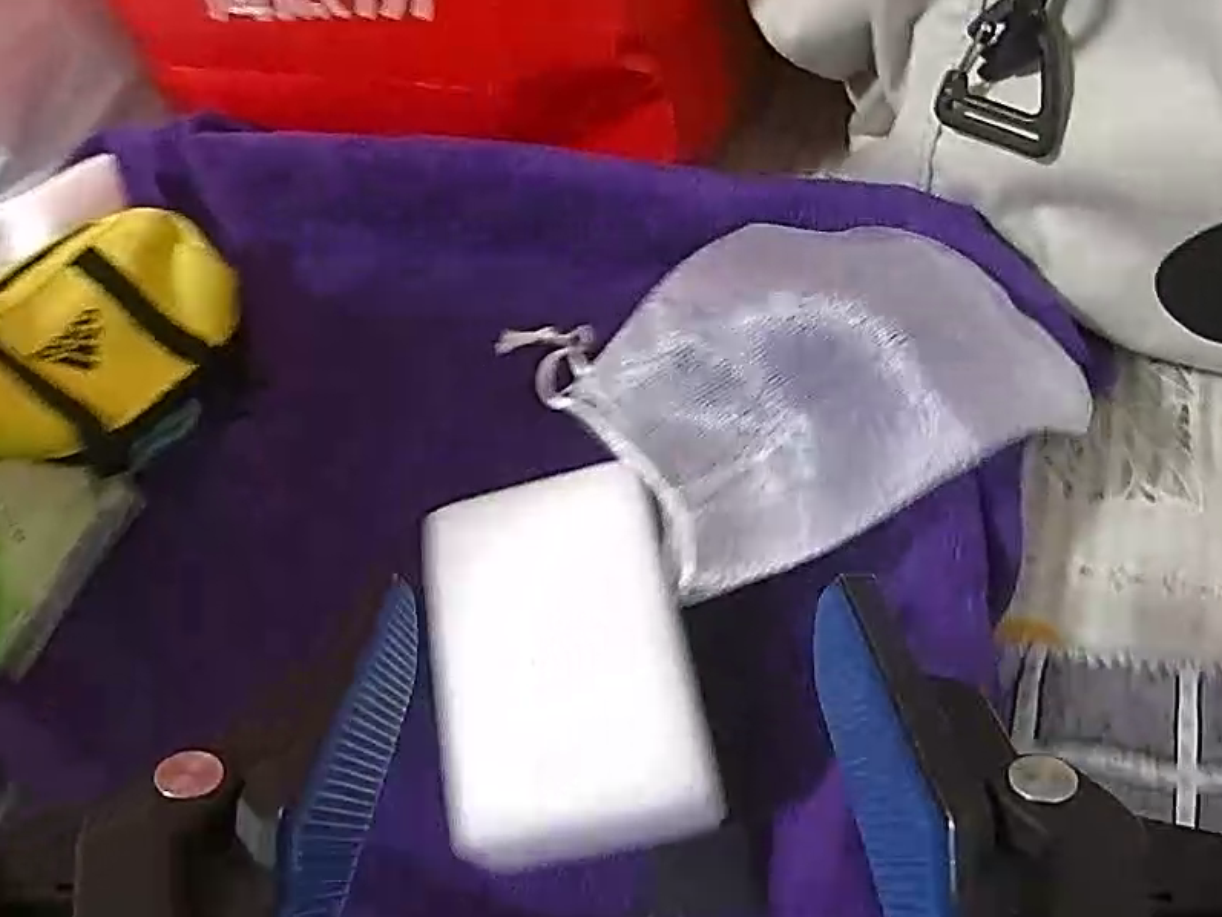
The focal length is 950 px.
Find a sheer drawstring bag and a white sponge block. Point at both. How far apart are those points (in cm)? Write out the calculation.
Sheer drawstring bag: at (813, 385), depth ≈ 19.6 cm
White sponge block: at (568, 677), depth ≈ 17.8 cm
Offset in the image plane ≈ 7.6 cm
Depth offset = 19.6 - 17.8 = 1.8 cm
Straight-line distance = sqrt(offset in the image plane^2 + depth offset^2) = sqrt(7.6^2 + 1.8^2) = 7.8 cm
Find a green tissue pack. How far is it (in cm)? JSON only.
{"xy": [8, 562], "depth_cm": 22.1}
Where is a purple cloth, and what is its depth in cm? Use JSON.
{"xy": [368, 324], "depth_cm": 28.7}
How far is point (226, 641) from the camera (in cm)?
22.8
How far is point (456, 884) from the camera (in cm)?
18.2
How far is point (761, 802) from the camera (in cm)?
18.4
